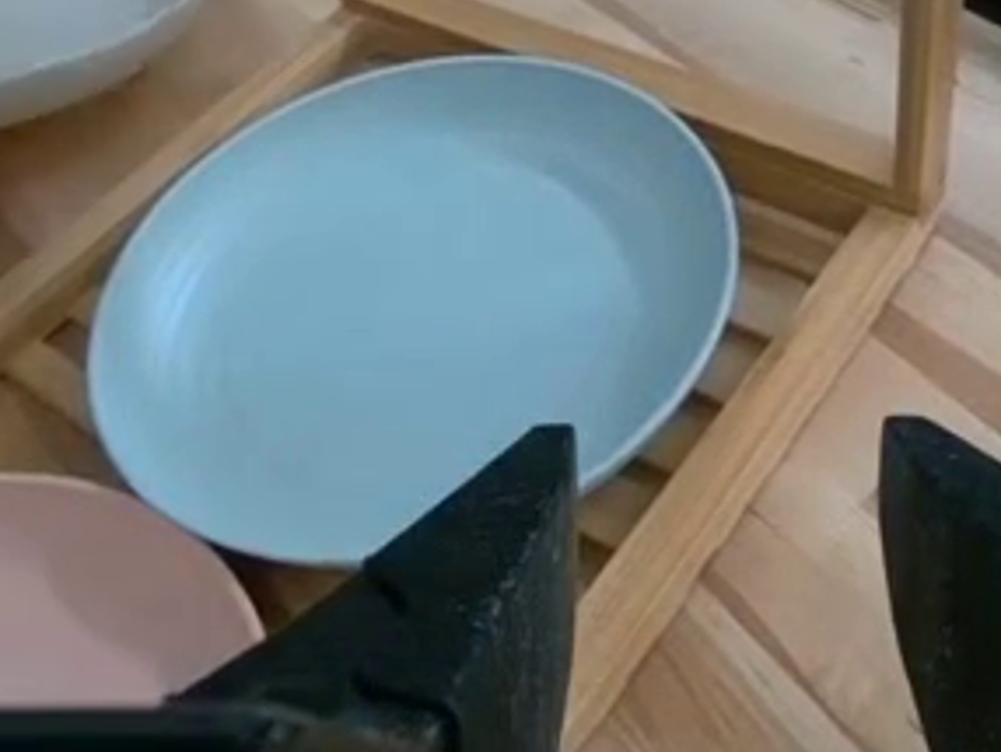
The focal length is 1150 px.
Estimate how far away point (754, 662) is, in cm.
27.8
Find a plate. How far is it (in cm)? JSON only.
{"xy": [428, 274], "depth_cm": 36.8}
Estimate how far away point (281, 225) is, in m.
0.384
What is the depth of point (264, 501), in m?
0.307
